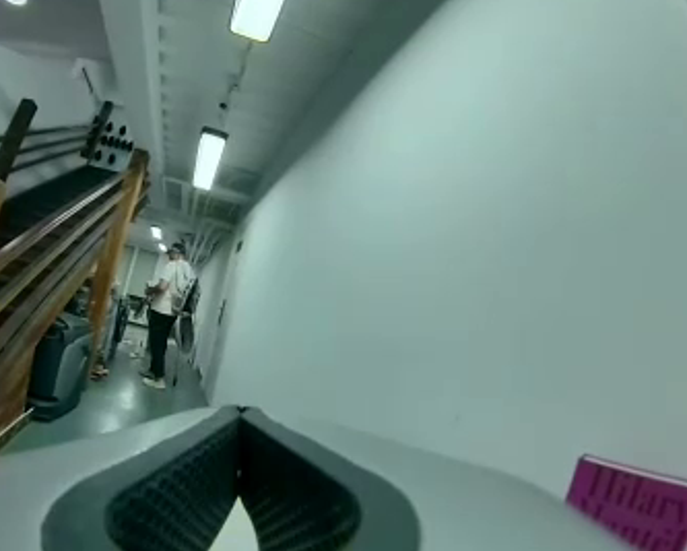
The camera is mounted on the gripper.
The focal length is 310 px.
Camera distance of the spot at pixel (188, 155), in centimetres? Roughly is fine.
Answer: The camera is 286 cm from the spot at pixel (188, 155).
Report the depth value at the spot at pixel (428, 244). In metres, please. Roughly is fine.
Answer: It's about 0.81 m away.
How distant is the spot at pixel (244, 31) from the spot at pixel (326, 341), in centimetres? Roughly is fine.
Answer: Around 131 cm, point to point.
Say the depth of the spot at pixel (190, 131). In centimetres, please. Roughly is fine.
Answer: 240 cm.
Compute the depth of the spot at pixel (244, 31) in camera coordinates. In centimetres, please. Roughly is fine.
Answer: The depth is 105 cm.
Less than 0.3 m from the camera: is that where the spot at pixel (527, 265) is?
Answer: no
